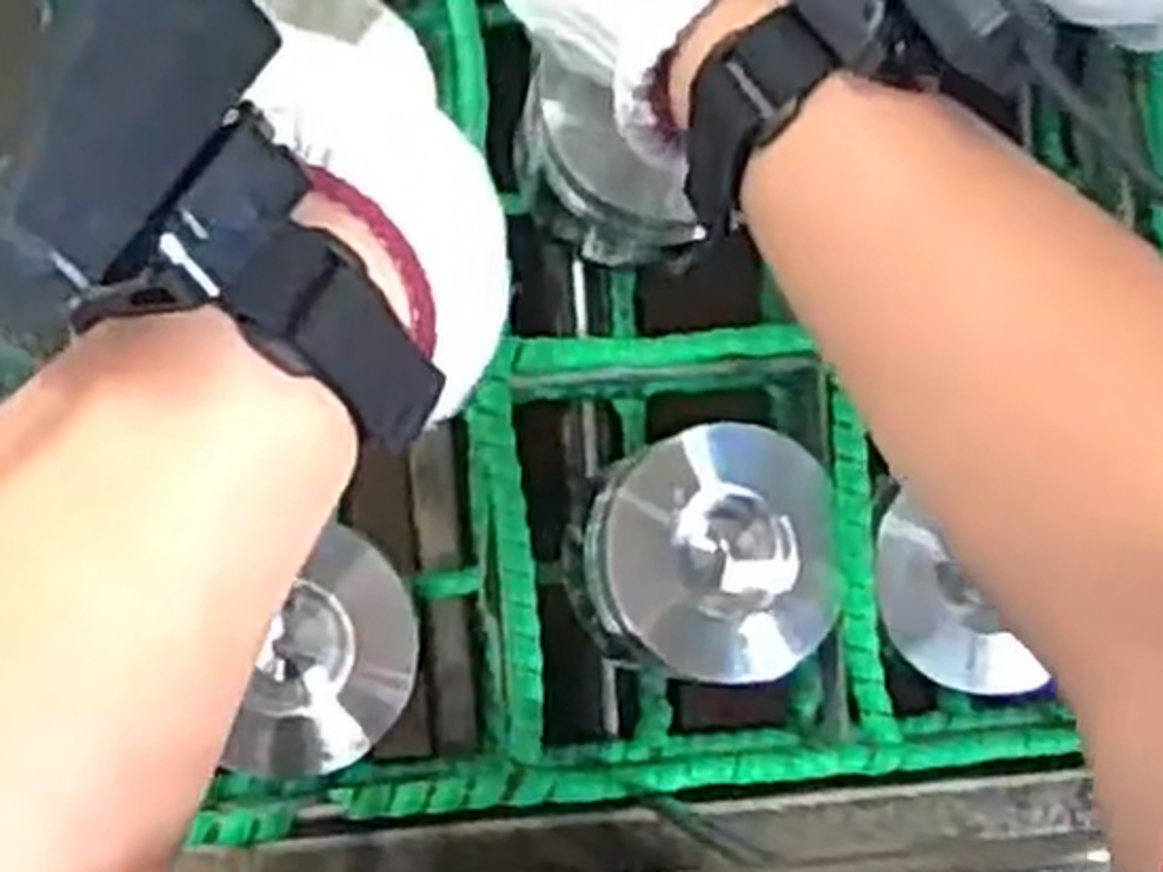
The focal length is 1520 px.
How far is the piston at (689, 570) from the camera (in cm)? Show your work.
Edges: (569, 554), (837, 554)
Actual size ≈ 10.5 cm
Size in the image = 837 - 569 = 268 px
Distance from the camera = focal length * actual size / size in the image = 1520 * 10.5 / 268 = 59.6 cm
